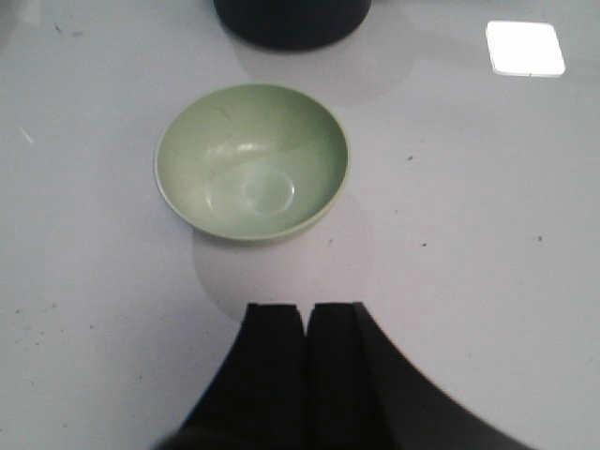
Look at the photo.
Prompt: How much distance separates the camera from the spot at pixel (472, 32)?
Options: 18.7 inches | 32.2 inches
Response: 18.7 inches

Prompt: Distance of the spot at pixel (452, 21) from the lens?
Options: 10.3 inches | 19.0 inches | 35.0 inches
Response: 19.0 inches

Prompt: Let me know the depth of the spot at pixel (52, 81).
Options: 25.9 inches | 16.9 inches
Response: 16.9 inches

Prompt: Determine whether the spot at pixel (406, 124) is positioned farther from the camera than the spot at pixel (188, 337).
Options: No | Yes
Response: Yes

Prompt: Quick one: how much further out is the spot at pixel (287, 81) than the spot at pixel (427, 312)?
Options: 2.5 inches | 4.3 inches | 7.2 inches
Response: 4.3 inches

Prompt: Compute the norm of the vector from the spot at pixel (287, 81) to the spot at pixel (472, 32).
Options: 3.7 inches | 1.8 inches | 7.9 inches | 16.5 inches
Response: 7.9 inches

